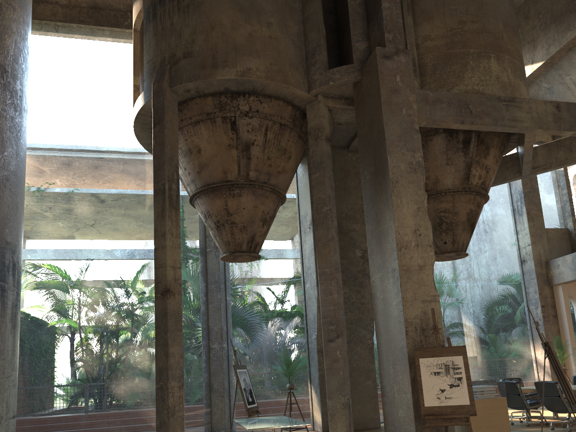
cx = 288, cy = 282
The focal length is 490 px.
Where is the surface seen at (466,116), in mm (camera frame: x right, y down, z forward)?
(3358, -3144, 9325)

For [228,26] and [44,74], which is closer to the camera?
[228,26]

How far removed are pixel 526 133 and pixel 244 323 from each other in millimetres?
34515

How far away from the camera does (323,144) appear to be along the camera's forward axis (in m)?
9.14

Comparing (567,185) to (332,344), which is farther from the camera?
(567,185)

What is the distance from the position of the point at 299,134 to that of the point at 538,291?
28.5 ft

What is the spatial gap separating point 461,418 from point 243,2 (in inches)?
306

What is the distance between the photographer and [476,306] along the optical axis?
54.3 m

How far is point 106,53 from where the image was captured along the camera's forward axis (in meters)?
26.6

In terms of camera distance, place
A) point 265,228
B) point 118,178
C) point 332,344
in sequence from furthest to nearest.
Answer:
point 118,178 → point 265,228 → point 332,344

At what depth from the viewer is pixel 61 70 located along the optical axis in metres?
25.5

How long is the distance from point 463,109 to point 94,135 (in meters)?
20.9

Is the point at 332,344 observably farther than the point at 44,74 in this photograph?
No

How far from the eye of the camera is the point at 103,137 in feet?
84.8

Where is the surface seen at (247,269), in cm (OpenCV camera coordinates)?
(-498, -160, 6030)

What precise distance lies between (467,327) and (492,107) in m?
46.6

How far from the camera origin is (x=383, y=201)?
311 inches

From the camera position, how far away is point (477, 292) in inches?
2157

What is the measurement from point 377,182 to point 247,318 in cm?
3558

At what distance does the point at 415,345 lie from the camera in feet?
23.8

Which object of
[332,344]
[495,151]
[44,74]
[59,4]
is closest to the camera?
[332,344]

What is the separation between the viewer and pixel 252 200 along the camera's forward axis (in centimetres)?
949

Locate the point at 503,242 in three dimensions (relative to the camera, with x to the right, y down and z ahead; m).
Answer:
(24.99, -4.71, 57.26)
